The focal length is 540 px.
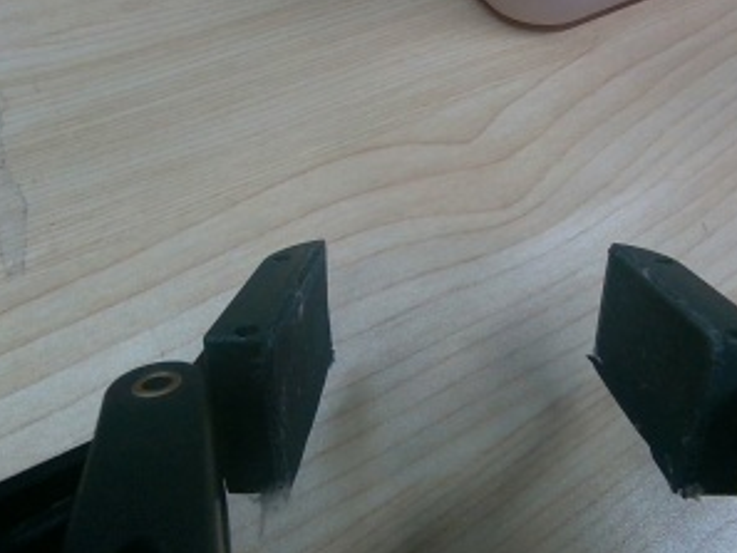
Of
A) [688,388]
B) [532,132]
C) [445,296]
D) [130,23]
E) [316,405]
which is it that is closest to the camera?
[688,388]

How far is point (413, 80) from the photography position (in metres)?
0.166

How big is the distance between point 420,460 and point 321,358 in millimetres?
31

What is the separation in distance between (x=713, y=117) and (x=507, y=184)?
0.068 m

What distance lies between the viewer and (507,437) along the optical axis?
10.9 cm

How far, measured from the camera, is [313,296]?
0.091 metres

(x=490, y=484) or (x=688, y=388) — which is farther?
(x=490, y=484)

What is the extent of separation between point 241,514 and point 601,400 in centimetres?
7.6

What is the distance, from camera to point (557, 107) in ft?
0.510

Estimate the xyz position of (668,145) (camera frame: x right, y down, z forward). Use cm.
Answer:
(8.5, -3.7, 14.5)

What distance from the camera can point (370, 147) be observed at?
153 mm

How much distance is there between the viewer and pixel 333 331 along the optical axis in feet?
0.410

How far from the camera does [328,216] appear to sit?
0.142m

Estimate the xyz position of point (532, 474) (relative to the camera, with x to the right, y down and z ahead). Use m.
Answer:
(0.033, 0.040, 0.105)

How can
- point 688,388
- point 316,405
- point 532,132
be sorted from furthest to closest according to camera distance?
point 532,132, point 316,405, point 688,388

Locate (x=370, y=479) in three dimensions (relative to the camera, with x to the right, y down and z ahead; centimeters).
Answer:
(0.1, 4.0, 10.8)

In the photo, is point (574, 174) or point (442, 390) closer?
point (442, 390)

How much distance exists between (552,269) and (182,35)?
145 mm

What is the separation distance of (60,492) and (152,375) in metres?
0.017

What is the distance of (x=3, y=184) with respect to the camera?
0.157 metres

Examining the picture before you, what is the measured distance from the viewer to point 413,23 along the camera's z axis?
18.0cm

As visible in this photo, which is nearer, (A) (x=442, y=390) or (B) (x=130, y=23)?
(A) (x=442, y=390)

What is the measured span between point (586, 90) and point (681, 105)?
0.028 meters
